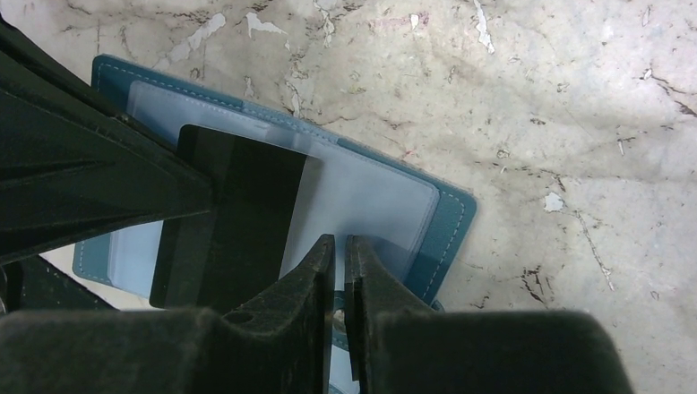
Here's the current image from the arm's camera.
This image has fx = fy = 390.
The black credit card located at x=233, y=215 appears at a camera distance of 15.6 centimeters.
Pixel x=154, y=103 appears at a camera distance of 15.2 centimeters.
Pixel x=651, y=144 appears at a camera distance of 11.1 centimeters.
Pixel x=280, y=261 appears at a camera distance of 16.4 centimeters.
